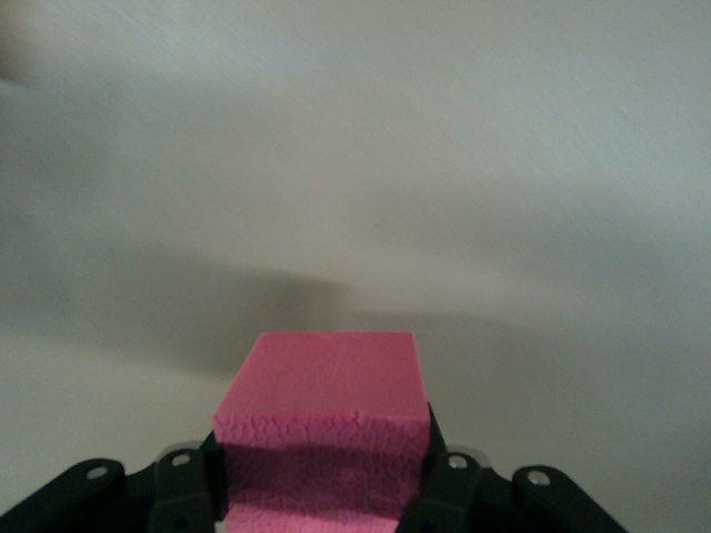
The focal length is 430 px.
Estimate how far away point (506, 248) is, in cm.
21.9
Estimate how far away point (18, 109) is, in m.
0.203
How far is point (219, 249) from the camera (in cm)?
22.3
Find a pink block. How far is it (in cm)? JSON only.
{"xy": [322, 416], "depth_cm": 11.5}
